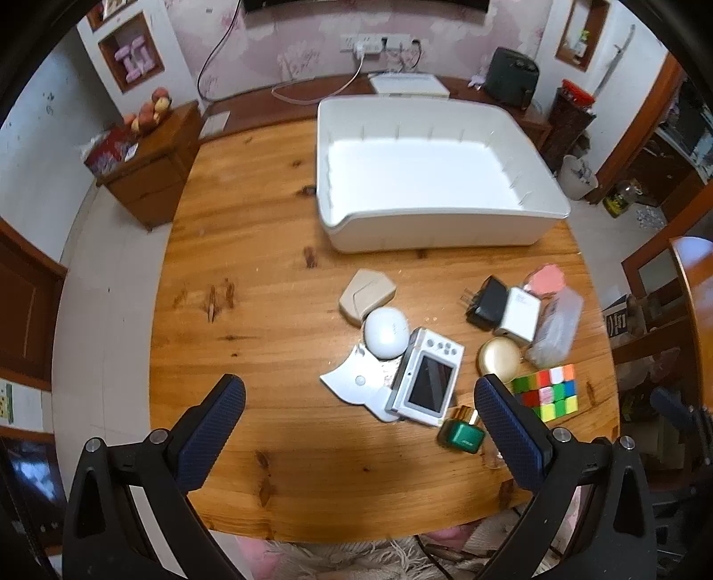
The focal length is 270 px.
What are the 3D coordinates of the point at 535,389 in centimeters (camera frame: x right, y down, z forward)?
(17.6, 8.9, 21.8)

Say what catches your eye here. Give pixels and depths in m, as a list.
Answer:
- table (250, 286): 0.311 m

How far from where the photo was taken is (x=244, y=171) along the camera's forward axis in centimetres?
38.4

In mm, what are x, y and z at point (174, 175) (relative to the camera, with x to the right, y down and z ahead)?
(-767, -518, 873)

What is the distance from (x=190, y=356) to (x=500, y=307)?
1.197ft

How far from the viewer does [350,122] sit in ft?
1.20

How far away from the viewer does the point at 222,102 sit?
0.99 metres

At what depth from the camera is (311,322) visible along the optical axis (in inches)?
11.62

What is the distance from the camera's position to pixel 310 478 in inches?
9.28

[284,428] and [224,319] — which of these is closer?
[284,428]

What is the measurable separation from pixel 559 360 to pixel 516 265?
0.14 metres

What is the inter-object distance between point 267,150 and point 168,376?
1.250ft

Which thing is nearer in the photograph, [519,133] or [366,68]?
[519,133]

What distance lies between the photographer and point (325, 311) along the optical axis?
0.30m

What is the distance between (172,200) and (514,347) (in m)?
1.37

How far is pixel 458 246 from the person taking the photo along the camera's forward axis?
0.33 m

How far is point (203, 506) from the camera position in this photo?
0.703 ft

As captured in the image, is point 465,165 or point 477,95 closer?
point 465,165
